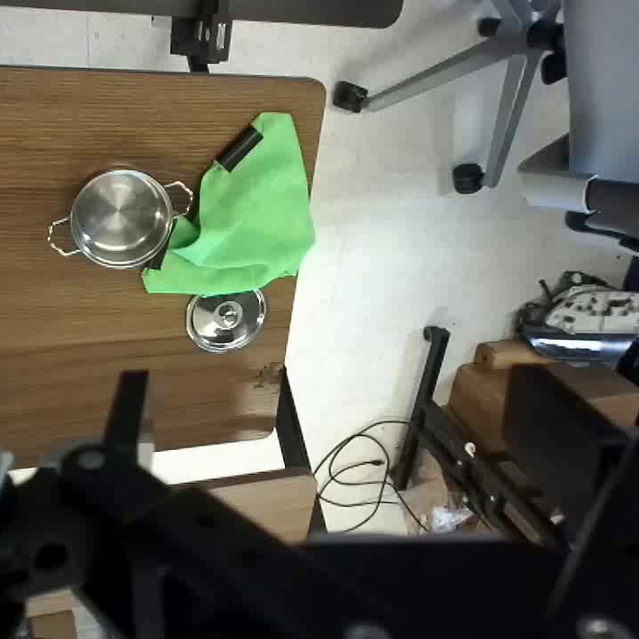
The breadth of the lid located at (223, 316) is about 9.2 cm.
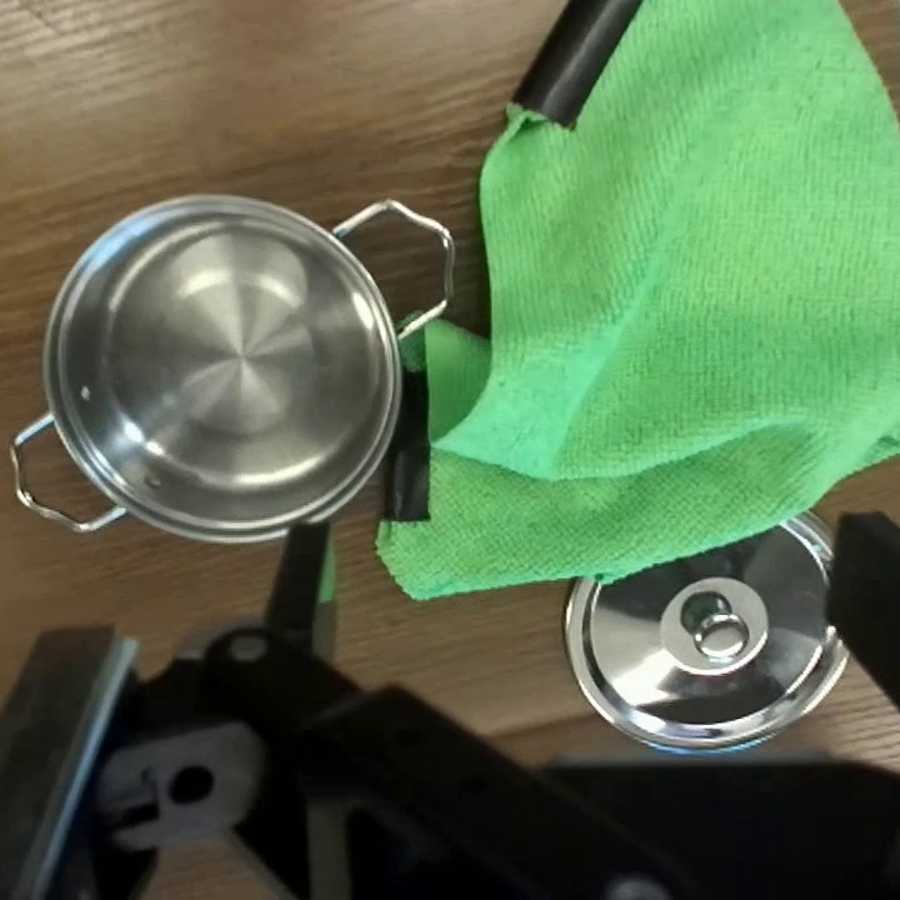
The breadth of the silver pot located at (223, 376) is about 10.4 cm.
